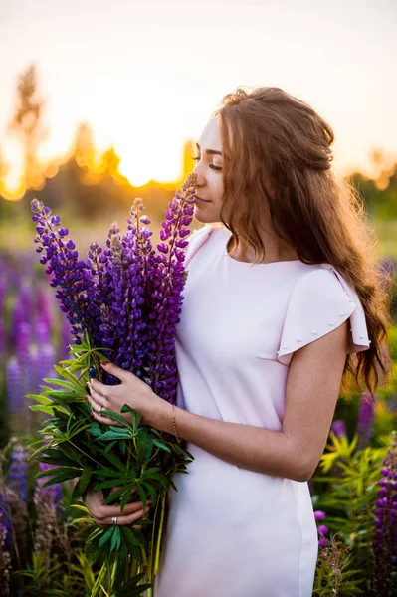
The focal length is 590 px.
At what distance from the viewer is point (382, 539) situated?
2043 mm

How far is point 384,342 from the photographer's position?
172 cm

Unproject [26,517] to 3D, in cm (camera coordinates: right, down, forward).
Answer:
(-68, 87, 235)

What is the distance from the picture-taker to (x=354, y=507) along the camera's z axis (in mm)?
2223

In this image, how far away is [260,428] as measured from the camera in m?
1.42

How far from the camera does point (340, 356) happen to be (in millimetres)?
1445

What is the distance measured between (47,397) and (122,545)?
0.40 m

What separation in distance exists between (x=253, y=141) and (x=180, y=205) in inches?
10.9

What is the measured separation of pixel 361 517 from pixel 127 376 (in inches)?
51.5

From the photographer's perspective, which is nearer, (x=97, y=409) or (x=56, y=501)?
(x=97, y=409)

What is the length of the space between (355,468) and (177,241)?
1519 millimetres

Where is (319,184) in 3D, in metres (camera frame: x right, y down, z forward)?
(0.32, -0.30, 1.57)

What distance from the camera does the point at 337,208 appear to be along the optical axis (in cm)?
160

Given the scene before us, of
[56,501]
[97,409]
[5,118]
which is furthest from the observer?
[5,118]

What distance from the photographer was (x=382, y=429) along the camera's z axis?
2.97 m

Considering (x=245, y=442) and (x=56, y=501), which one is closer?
(x=245, y=442)

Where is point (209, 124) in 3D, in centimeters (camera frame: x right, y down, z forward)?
(3, -45, 153)

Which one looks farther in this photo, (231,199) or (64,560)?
(64,560)

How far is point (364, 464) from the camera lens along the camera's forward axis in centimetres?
225

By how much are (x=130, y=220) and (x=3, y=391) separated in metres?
1.90

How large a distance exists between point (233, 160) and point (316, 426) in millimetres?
677

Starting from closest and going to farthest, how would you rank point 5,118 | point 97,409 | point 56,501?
point 97,409 → point 56,501 → point 5,118

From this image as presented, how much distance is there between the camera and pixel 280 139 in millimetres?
1488
